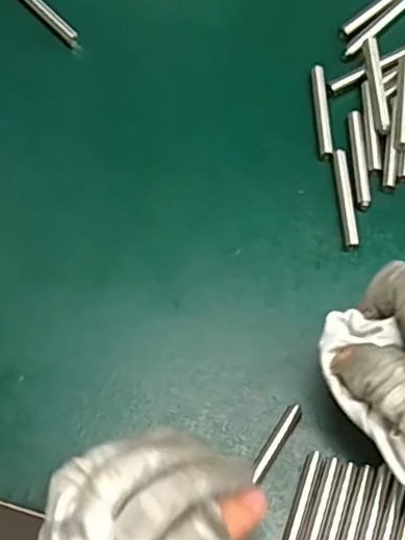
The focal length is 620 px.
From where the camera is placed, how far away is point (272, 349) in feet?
1.03

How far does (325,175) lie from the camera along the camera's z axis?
1.163ft

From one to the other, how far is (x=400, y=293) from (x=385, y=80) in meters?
0.18

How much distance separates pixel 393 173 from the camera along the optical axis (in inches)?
13.71

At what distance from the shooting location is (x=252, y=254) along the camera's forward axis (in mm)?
338

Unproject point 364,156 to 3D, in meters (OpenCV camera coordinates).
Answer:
(0.089, -0.060, 0.354)

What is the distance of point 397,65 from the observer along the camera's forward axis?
0.37 meters

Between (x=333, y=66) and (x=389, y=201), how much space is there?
0.09m

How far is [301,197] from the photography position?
35.2 cm

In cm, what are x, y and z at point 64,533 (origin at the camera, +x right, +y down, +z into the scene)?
(-5.5, 10.3, 23.4)

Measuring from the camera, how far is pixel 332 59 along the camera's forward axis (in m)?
0.39

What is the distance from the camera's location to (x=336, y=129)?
1.194 ft

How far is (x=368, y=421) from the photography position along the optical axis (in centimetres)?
24.7

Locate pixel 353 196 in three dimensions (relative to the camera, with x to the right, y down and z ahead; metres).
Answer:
(0.081, -0.038, 0.343)
